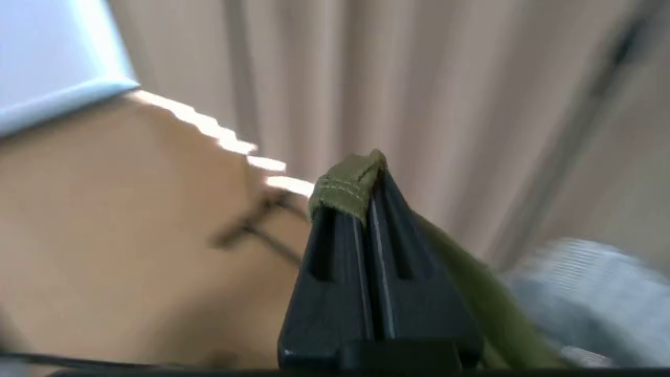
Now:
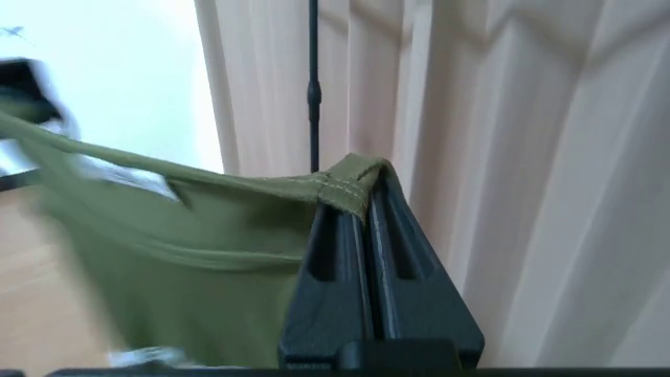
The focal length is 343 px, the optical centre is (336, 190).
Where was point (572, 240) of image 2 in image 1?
[478, 81]
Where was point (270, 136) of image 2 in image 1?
[172, 20]
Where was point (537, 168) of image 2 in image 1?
[451, 18]
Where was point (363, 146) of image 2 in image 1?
[283, 16]
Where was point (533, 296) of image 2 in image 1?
[445, 141]
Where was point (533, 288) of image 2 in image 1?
[446, 134]
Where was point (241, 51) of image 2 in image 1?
out of view
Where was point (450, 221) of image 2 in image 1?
[374, 86]
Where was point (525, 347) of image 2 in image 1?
[438, 186]
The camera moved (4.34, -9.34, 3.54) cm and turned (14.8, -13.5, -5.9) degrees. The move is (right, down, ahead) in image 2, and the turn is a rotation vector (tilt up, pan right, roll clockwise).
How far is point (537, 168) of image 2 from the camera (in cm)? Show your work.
In image 1: (451, 18)
Lens distortion: small
Without the rotation = (451, 18) rotated by (-14.8, 13.5, 5.9) degrees = (549, 122)
Disparity in y = 122 - 168 = -46 px
Pixels from centre = 122 - 190 = -68 px
Depth = (focal length * move down - pixels from centre * move ahead) / disparity = (343 * (-9.34) - (-68) * 3.54) / (-46) = (-3203.62 - (-240.72)) / (-46) = -2962.9 / (-46) = 64.4 cm
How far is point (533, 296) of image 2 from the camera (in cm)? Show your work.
In image 1: (445, 141)
Lens distortion: small
Without the rotation = (445, 141) rotated by (-14.8, 13.5, 5.9) degrees = (544, 247)
Disparity in y = 247 - 296 = -49 px
Pixels from centre = 247 - 190 = 57 px
Depth = (focal length * move down - pixels from centre * move ahead) / disparity = (343 * (-9.34) - 57 * 3.54) / (-49) = (-3203.62 - 201.78) / (-49) = -3405.4 / (-49) = 69.5 cm
